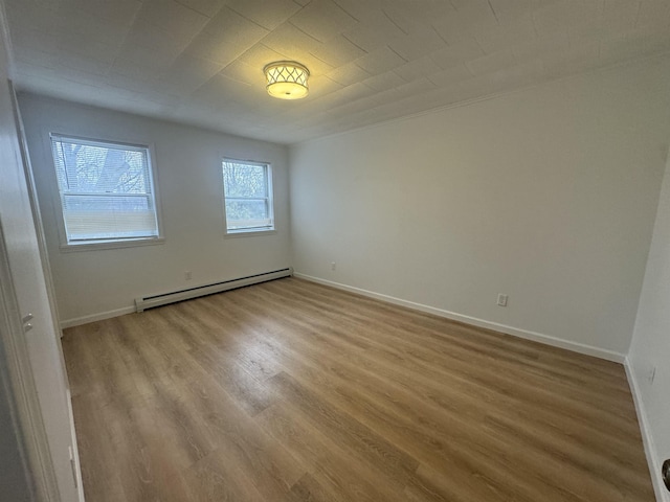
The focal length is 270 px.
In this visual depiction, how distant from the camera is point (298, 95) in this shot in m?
2.23

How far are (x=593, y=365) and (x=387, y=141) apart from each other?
10.0 ft

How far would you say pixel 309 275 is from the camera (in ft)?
16.0

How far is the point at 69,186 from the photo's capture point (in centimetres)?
288

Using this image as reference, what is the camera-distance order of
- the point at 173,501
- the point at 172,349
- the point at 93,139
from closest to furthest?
the point at 173,501 → the point at 172,349 → the point at 93,139

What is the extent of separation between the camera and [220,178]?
13.2ft

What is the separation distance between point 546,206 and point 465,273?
0.99 metres

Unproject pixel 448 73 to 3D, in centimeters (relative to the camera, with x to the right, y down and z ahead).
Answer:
(93, -146, 220)

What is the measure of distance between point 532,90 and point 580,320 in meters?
2.10

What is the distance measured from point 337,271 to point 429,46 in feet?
10.3

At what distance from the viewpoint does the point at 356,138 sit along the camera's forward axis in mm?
3789

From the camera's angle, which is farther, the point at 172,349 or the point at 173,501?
the point at 172,349

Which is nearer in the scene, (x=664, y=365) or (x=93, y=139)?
(x=664, y=365)

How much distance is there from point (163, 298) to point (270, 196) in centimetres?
230

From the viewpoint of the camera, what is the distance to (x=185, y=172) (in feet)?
12.1

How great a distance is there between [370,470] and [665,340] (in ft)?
5.75

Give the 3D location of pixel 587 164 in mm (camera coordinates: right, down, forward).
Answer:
(2094, -715, 2217)

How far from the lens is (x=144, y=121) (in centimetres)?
329

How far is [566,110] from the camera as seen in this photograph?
226 cm

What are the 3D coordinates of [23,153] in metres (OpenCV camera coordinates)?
(-1.97, -0.62, 1.69)

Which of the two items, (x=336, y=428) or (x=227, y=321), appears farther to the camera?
(x=227, y=321)

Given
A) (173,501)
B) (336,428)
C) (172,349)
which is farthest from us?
(172,349)

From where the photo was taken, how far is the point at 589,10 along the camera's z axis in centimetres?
149
